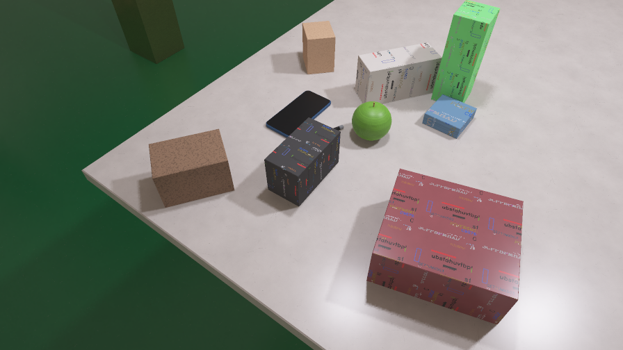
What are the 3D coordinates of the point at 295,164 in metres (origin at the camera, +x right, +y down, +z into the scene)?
(-0.026, -0.016, 0.659)

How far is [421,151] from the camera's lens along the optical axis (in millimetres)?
789

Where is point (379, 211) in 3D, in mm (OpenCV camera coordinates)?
(115, 61, 694)

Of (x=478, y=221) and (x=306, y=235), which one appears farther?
(x=306, y=235)

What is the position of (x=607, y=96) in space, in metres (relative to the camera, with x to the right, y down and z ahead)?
(0.644, -0.172, 0.899)

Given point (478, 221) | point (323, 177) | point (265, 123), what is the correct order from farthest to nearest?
point (265, 123)
point (323, 177)
point (478, 221)

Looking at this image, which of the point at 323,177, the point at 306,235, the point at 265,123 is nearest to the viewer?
the point at 306,235

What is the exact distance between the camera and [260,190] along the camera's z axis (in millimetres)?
725

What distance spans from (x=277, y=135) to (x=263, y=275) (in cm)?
30.5

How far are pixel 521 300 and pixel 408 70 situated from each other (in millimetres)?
475

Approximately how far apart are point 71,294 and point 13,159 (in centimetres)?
85.0

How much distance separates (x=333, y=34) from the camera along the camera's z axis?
2.958ft

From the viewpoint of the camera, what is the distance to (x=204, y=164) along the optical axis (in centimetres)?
66.2

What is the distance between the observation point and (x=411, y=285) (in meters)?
0.573

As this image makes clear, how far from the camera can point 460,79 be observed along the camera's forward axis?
0.824 m

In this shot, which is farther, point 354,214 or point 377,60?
point 377,60

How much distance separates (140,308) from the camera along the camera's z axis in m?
1.435

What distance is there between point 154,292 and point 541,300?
1277mm

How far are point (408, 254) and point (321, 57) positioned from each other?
539mm

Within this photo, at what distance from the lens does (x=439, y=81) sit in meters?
0.853

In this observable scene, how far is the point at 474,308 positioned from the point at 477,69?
1.647ft

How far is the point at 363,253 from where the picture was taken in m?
0.641

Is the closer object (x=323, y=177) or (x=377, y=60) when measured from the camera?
(x=323, y=177)
